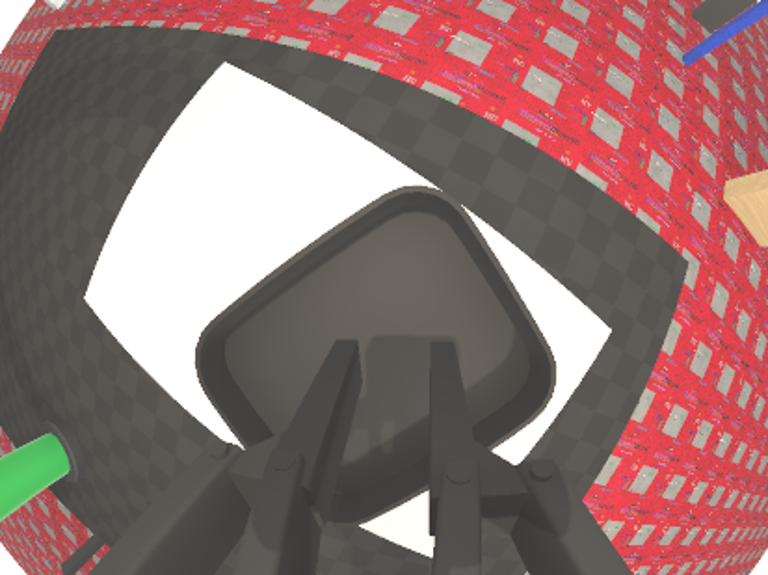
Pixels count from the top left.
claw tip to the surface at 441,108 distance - 0.24m
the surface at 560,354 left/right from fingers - Right by 0.13m
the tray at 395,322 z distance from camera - 0.25m
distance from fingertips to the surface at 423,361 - 0.16m
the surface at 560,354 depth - 0.27m
